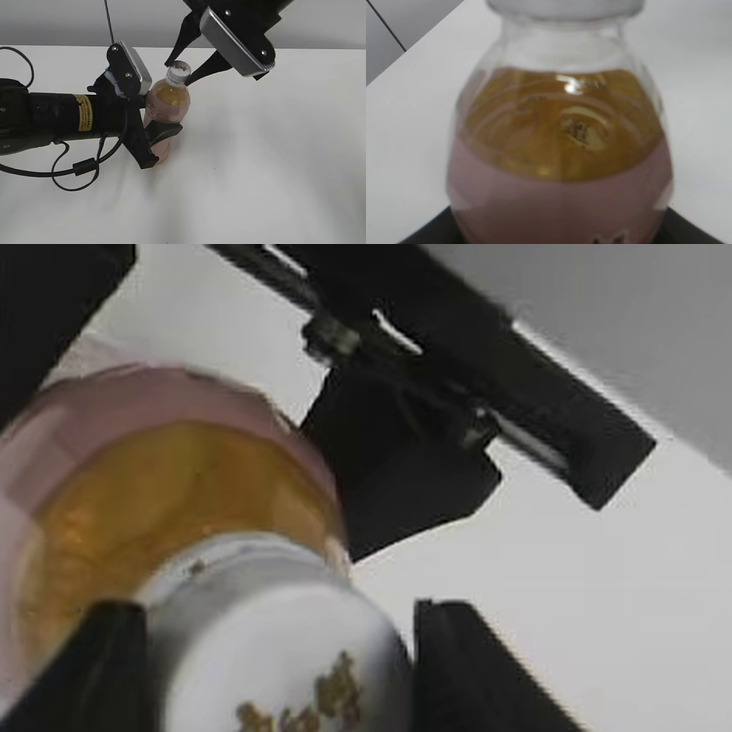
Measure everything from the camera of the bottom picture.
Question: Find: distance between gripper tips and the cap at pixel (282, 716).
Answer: 4 mm away.

